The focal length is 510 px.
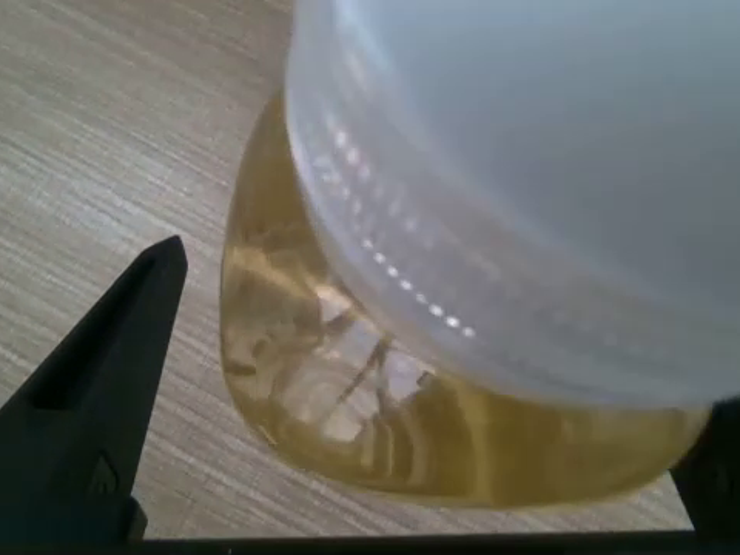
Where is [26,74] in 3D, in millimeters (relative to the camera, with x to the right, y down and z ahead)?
(-162, -96, 227)

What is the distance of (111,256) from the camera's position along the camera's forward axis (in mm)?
208

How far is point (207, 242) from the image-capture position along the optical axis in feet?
0.702

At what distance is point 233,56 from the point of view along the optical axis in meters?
0.245

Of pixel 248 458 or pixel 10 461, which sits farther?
pixel 248 458

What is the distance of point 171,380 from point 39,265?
0.076 metres

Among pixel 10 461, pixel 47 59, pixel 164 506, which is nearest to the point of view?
pixel 10 461

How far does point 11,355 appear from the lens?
193 mm

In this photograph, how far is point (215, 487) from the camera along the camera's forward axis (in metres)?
0.189

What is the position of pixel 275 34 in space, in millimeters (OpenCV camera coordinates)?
(-48, -123, 252)

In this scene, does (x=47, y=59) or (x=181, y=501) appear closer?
(x=181, y=501)

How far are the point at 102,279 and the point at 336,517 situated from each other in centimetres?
13.5

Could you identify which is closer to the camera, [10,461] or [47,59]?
[10,461]

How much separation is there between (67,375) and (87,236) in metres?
0.154

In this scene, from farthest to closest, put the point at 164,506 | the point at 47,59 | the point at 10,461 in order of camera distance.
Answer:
the point at 47,59 → the point at 164,506 → the point at 10,461

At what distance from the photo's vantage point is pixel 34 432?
0.227 feet

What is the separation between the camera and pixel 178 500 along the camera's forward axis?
0.186m

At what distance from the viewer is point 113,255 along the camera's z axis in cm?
20.8

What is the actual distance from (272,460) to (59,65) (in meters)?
0.208

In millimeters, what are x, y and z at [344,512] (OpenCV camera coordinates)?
(-10, 89, 190)

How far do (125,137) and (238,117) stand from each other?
0.172 ft

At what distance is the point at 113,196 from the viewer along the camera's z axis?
0.216 metres

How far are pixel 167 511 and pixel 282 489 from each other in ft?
0.144
